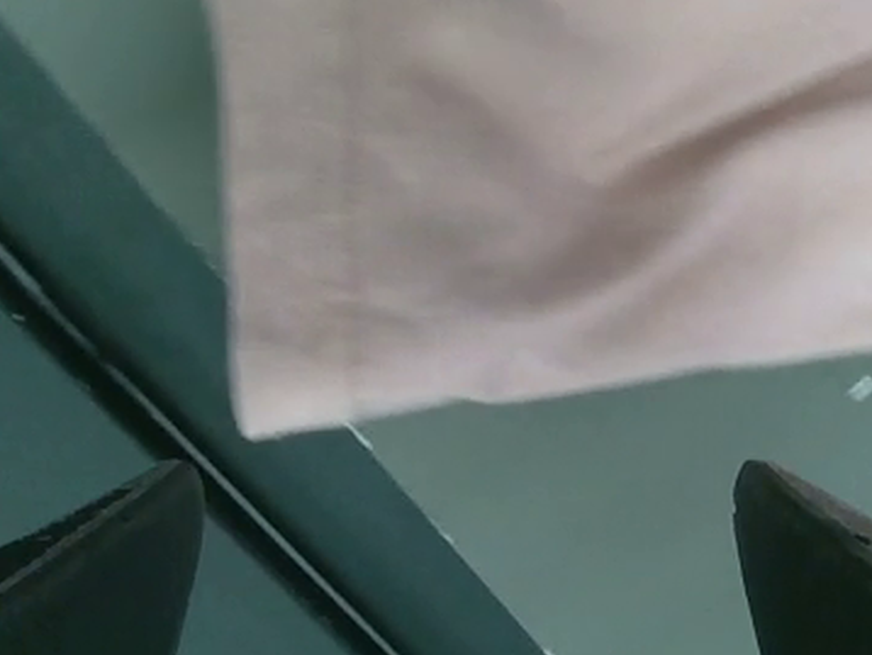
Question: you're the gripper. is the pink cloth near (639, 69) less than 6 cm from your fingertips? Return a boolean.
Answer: False

